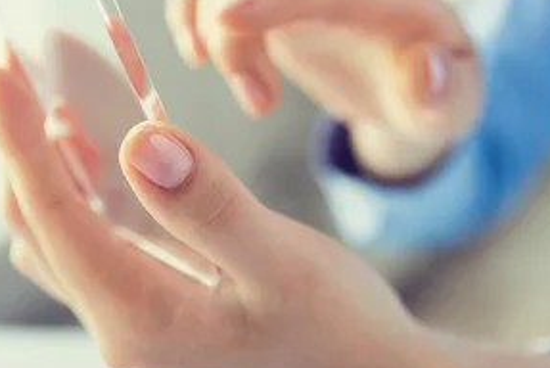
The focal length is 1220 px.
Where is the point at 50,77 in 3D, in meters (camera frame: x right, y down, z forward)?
(-0.08, -0.04, 0.45)

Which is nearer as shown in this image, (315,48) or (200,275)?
(200,275)

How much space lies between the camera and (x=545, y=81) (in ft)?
2.53

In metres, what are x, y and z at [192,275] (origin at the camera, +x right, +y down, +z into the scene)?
(-0.02, 0.03, 0.37)

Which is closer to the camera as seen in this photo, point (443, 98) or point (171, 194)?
point (171, 194)

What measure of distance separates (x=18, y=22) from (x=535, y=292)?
4.20 ft

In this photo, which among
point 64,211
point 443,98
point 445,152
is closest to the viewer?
point 64,211

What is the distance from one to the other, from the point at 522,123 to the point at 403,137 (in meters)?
0.16

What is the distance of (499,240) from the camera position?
1.62 m

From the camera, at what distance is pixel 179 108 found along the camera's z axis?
1025 mm

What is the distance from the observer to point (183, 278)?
1.15 feet

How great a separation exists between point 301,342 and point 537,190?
134cm

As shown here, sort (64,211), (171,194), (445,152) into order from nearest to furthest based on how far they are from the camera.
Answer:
(171,194), (64,211), (445,152)

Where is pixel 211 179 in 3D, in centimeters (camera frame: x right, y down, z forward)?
(-2, 0, 31)

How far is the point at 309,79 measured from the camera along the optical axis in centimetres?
57

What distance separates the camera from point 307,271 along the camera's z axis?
1.14 ft

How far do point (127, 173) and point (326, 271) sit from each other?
0.26 feet

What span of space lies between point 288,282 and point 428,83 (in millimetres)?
188

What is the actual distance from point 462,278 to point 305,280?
48.6 inches

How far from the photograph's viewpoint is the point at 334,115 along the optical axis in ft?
2.14

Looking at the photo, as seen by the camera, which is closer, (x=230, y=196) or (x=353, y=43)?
(x=230, y=196)

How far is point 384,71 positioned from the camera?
537mm

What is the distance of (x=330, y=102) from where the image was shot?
59 cm
